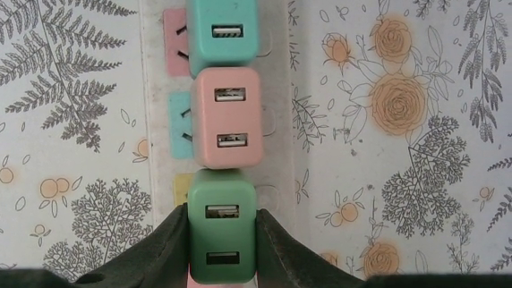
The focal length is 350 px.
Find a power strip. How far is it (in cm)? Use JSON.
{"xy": [277, 136], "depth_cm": 18.8}
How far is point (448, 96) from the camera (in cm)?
23.6
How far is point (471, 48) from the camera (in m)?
0.24
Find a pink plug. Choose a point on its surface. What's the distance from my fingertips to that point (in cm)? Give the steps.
Where the fingertips would meet: at (223, 215), depth ≈ 14.9 cm
Pink plug: at (226, 118), depth ≈ 13.8 cm
Forward = object depth - fingertip depth = 13.8 - 14.9 = -1.1 cm
Right of the fingertips ≈ 0.1 cm
Down from the fingertips ≈ -3.9 cm
Total distance = sqrt(forward^2 + right^2 + down^2) = sqrt((-1.1)^2 + 0.1^2 + (-3.9)^2) = 4.1 cm
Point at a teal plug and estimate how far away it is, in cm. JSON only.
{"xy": [222, 11], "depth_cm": 13.5}
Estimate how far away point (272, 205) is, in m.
0.19
